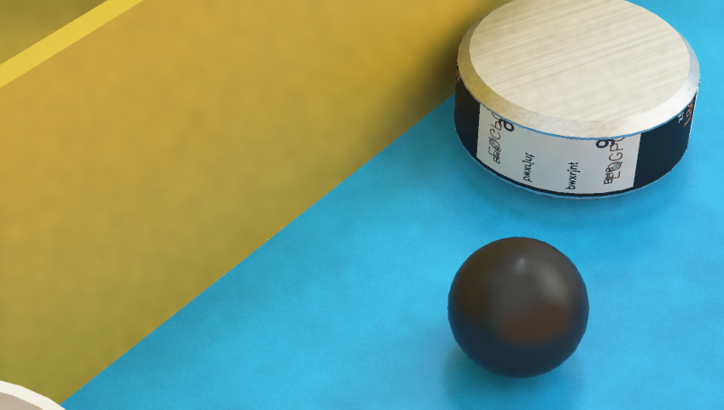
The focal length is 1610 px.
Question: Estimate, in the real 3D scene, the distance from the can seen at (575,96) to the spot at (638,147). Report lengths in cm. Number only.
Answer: 2.7

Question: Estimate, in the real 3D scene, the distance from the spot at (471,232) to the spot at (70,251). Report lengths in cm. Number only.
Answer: 14.8

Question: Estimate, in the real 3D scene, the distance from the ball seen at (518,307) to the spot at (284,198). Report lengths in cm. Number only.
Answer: 10.7

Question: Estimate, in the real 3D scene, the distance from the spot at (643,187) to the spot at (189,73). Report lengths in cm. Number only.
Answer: 17.5

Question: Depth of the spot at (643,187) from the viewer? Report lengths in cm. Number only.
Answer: 55.6

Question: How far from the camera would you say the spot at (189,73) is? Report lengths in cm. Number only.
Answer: 46.7

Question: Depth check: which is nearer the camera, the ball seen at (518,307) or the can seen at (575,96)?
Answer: ball

